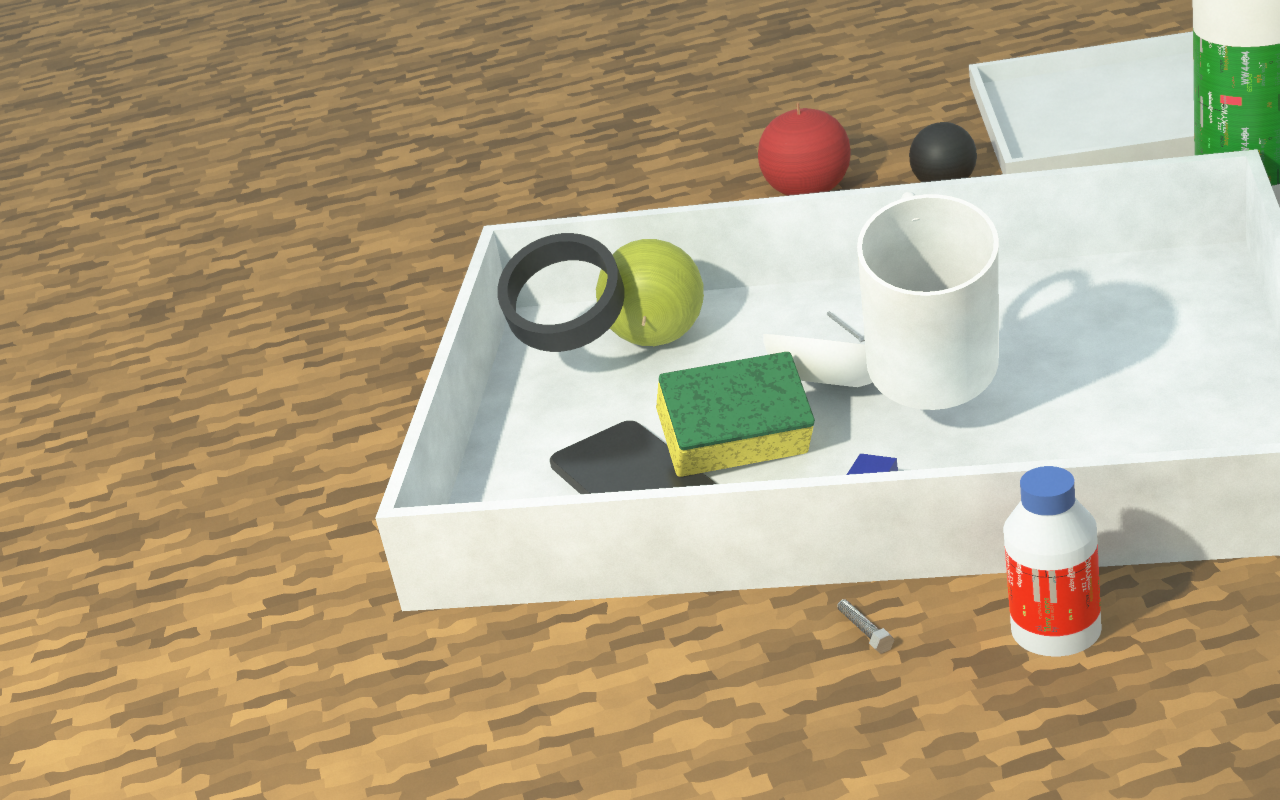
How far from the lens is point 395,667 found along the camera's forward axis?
1.21m

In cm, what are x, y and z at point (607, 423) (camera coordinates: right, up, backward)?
(-2.4, -1.7, -140.6)

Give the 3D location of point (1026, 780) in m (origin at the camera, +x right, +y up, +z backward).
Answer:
(0.208, -0.204, -1.037)

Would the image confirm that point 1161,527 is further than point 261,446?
No

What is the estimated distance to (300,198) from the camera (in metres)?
1.84

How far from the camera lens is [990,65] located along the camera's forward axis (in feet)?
5.91

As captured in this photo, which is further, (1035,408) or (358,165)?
(358,165)

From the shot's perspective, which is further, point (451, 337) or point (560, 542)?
point (451, 337)

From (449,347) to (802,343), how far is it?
256mm

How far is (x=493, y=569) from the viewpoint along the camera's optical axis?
1231 mm

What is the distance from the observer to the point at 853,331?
4.771 feet

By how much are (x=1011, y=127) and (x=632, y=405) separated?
20.12 inches

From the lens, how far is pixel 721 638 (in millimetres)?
1181

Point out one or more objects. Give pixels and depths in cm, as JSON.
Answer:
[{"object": "bottle", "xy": [1052, 566], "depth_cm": 108.4}, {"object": "mug", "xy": [934, 327], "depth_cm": 122.6}]

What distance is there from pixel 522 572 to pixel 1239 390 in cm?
50.3

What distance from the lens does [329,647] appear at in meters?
1.24

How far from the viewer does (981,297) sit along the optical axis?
1.22 metres

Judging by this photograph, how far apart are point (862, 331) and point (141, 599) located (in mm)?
560
